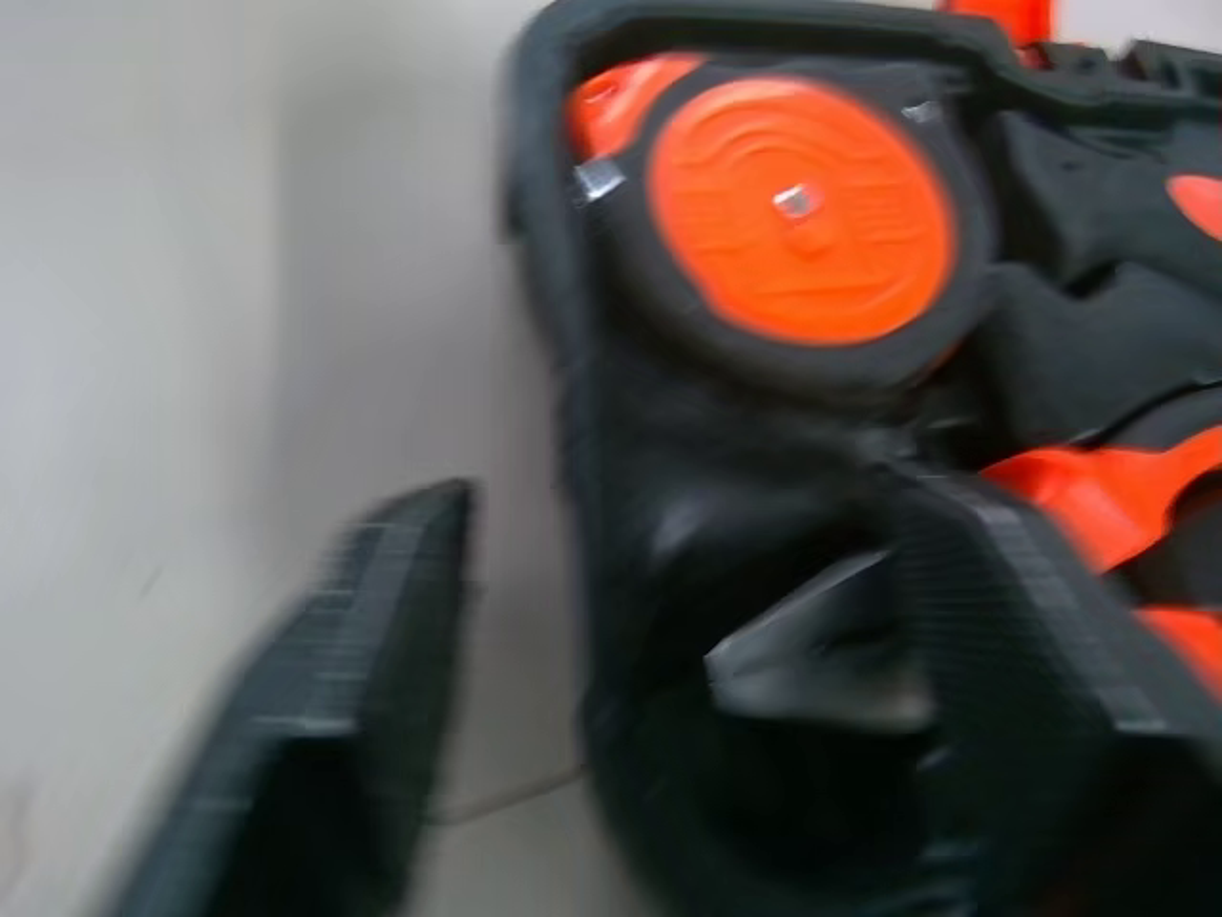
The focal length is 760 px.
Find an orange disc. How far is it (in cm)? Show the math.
Location: (804, 214)
Opposite edges: (714, 86), (889, 332)
Span in the image = sqrt((889 - 714)**2 + (332 - 86)**2) = 302 px
True span ~ 4.5 cm
Distance from the camera = focal length * true span / span in the image = 760 * 4.5 / 302 = 11.3 cm
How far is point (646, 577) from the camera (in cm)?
9.6
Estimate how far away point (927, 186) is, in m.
0.111
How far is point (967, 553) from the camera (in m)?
0.072
